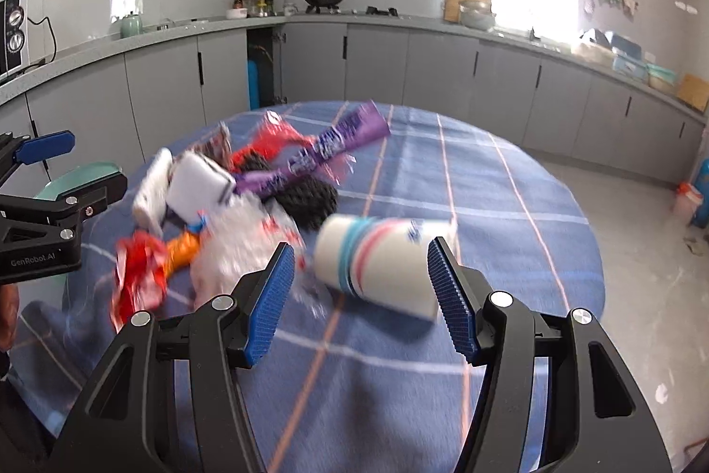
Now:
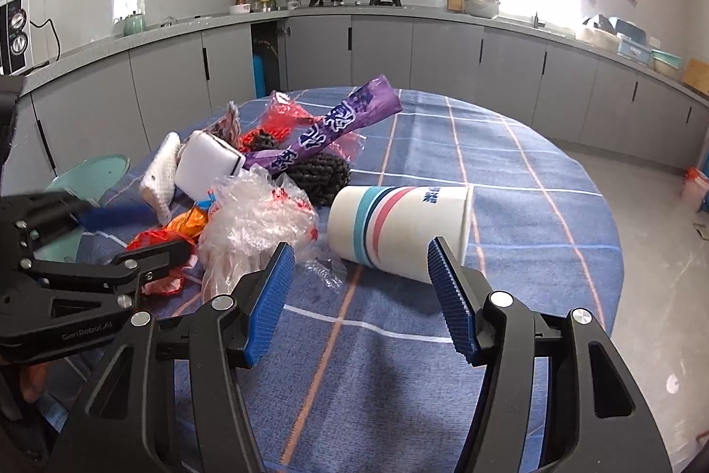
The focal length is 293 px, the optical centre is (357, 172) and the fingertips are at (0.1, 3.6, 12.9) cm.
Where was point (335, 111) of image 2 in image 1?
[324, 136]
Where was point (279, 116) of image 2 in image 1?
[270, 136]
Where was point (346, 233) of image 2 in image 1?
[331, 264]
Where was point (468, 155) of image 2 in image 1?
[456, 179]
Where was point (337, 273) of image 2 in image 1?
[323, 302]
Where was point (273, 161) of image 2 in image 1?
[263, 186]
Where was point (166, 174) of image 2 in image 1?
[158, 193]
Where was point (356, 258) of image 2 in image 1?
[340, 287]
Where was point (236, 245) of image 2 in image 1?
[226, 275]
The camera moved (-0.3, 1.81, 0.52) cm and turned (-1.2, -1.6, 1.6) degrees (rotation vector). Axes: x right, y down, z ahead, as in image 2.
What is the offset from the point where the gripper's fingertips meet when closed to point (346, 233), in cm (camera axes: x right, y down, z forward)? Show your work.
In image 1: (331, 264)
Lens distortion: too large to triangulate
Depth by eye: about 17.8 cm
Right of the camera = (x - centre x) * depth / focal length = (346 - 357) * 17.8 / 293 = -0.7 cm
Down from the camera = (y - centre y) * depth / focal length = (233 - 172) * 17.8 / 293 = 3.7 cm
From the fingertips = (right, down, depth) - fingertips = (-0.7, 3.7, 17.8) - (0.1, 3.6, 12.9) = (-0.8, 0.1, 4.9) cm
Would closing now pinch that exact spot? no
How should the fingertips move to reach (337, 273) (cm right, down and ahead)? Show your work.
In image 1: (323, 302)
Lens distortion: too large to triangulate
Depth by eye: about 18.6 cm
Right of the camera: about -1.3 cm
Down from the camera: about 6.7 cm
From the fingertips = (right, down, depth) - fingertips = (-1.3, 6.7, 18.6) - (0.1, 3.6, 12.9) = (-1.4, 3.1, 5.7) cm
Would closing now pinch that exact spot? no
